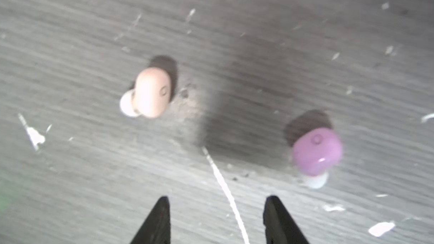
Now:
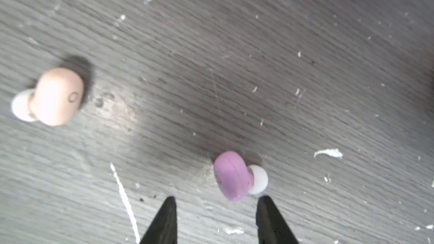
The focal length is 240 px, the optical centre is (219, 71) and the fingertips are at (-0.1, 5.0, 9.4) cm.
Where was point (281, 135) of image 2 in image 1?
[375, 102]
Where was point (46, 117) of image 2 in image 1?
[146, 111]
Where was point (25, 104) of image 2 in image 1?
[129, 103]
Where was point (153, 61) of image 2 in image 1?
[225, 47]
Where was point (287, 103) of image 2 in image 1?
[377, 65]
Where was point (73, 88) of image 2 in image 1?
[162, 83]
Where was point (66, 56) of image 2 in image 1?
[153, 57]
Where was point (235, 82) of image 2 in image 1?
[312, 52]
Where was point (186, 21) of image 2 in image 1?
[251, 1]
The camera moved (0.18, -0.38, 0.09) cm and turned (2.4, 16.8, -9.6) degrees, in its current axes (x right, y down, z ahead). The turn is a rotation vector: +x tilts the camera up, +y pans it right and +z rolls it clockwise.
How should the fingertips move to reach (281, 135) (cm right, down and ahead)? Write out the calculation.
Match in image 1: (375, 102)
Lens distortion: small, but non-square pixels can throw off triangulation
Depth by eye ≈ 12.0 cm
Right of the camera ≈ 3.1 cm
Down from the camera ≈ 3.0 cm
Offset = (right, down, depth) - fingertips = (3.1, 3.0, 12.0) - (-0.1, 5.0, 9.4) = (3.2, -2.0, 2.6) cm
Is that point where the fingertips would close? no
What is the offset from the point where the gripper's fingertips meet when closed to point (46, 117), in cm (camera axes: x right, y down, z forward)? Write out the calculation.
Match in image 1: (146, 111)
Lens distortion: small
Without the rotation = (146, 111) rotated by (-2.4, -16.8, 9.6) degrees = (50, 107)
Parallax in y = 107 - 117 = -10 px
Pixels from centre = 107 - 71 = 36 px
Depth = (focal length * move down - pixels from centre * move ahead) / parallax = (240 * (-0.38) - 36 * 0.09) / (-10) = (-91.2 - 3.24) / (-10) = -94.44 / (-10) = 9.4 cm
Right of the camera = (x - centre x) * depth / focal length = (46 - 219) * 9.4 / 240 = -6.8 cm
Down from the camera = (y - centre y) * depth / focal length = (117 - 71) * 9.4 / 240 = 1.8 cm
Offset = (right, down, depth) - fingertips = (-6.8, 1.8, 9.4) - (-0.1, 5.0, 9.4) = (-6.7, -3.2, 0.0) cm
Is that point where the fingertips would close? no
